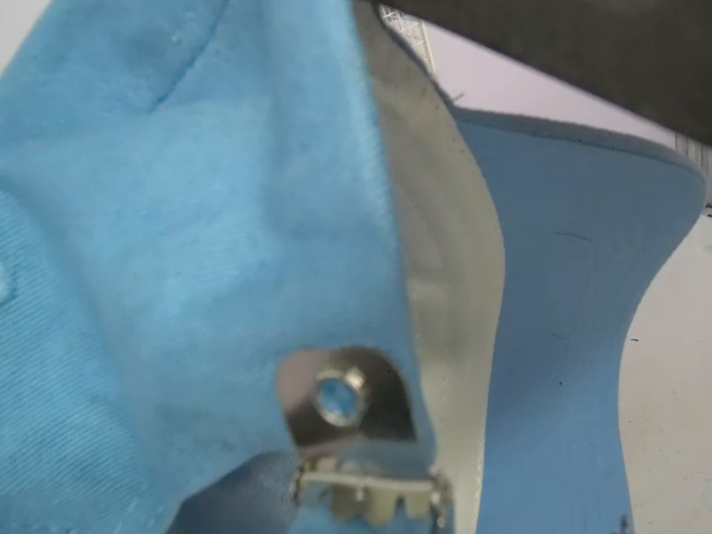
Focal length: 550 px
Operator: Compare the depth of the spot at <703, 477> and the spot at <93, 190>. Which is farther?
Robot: the spot at <703, 477>
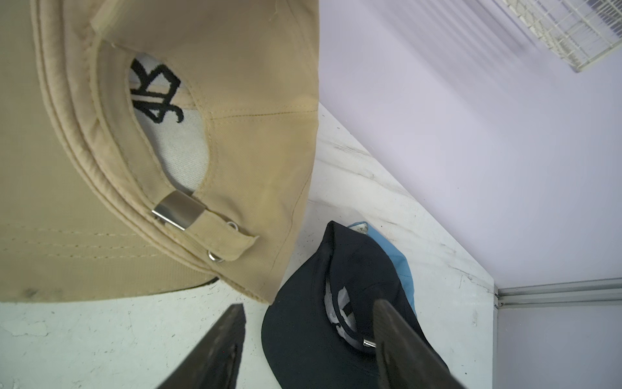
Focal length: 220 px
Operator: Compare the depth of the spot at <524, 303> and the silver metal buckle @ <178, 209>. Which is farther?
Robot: the spot at <524, 303>
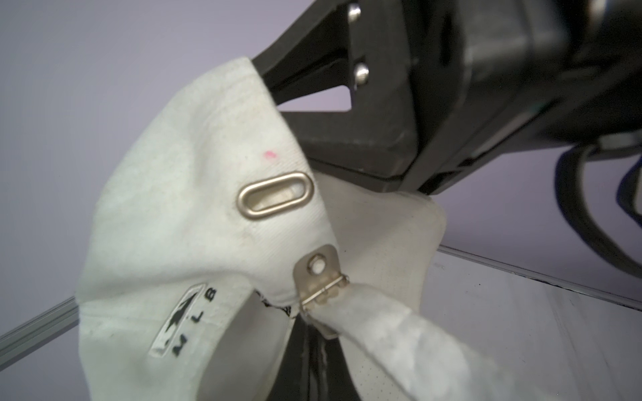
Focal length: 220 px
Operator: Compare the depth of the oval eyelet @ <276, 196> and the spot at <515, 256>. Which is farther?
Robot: the spot at <515, 256>
